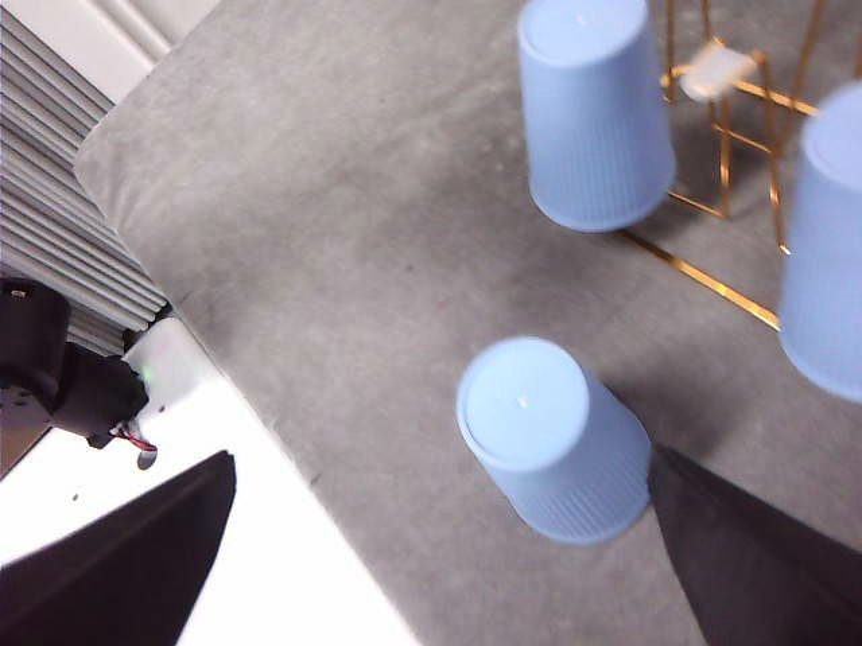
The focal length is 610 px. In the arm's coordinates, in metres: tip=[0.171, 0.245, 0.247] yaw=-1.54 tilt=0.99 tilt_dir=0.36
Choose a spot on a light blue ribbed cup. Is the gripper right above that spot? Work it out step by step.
Light blue ribbed cup: at (560, 447)
Where the gripper would land: (637, 597)
Gap right in the picture ≈ -0.004 m
Gap up in the picture ≈ 0.041 m
Picture right, in the arm's axes = (cos(yaw), sin(yaw)) = (cos(-1.54), sin(-1.54)) = (0.031, -1.000)
Picture up, in the arm's axes = (-sin(yaw), cos(yaw)) = (1.000, 0.031)
Move = gap right · picture right + gap up · picture up = -0.004 · (0.031, -1.000) + 0.041 · (1.000, 0.031) = (0.041, 0.005) m
Goal = tip + move = (0.171, 0.245) + (0.041, 0.005) = (0.212, 0.250) m
Length of the move = √(0.041² + 0.005²) = 0.041 m
Lined up (within 0.02 m)? 0.041 ≥ 0.02, so no
